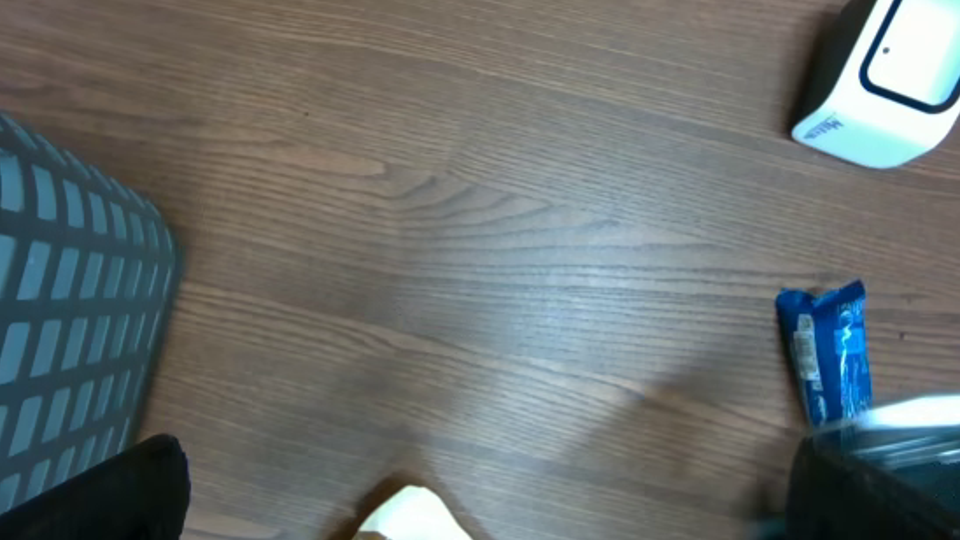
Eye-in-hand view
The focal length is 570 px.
**Question:** what is distance of the blue snack packet @ [820, 319] to the camera
(in cm)
**Answer:** roughly 41.9 centimetres

**Question:** distance gripper fingertips→the grey gridded bin @ [46, 248]? (in cm)
**Answer:** roughly 24.1 centimetres

**Question:** Work out how far left or right the blue snack packet @ [820, 319] is from the claw. (in cm)
**Answer:** right: 25.3 centimetres

